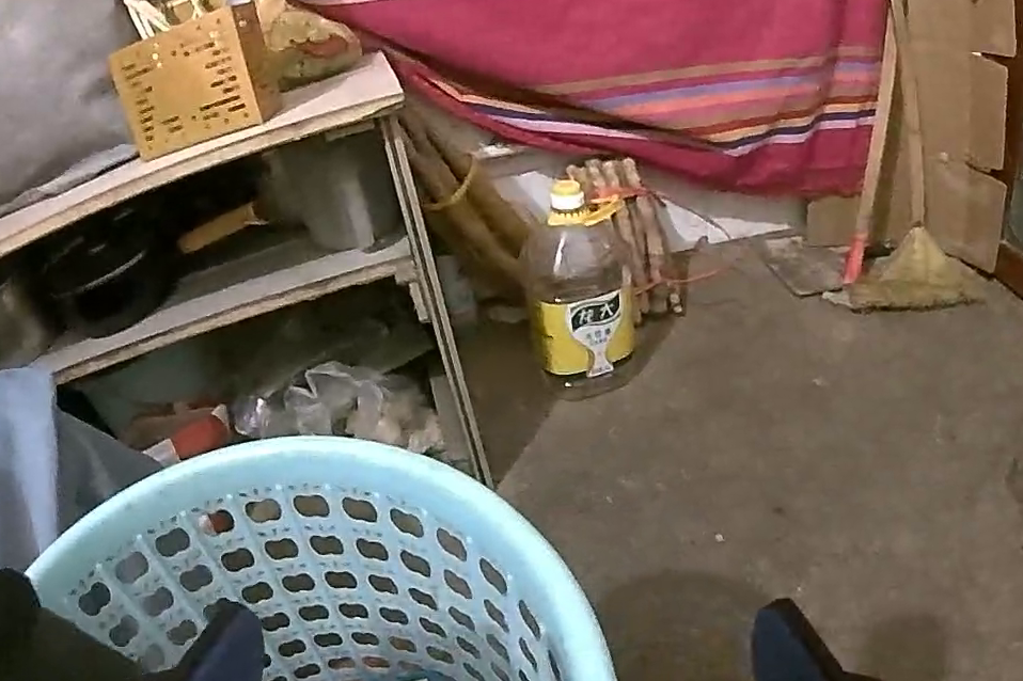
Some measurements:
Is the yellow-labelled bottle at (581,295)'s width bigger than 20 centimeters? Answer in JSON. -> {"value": false}
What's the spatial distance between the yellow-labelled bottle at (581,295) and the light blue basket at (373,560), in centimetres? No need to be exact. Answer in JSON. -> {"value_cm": 72}
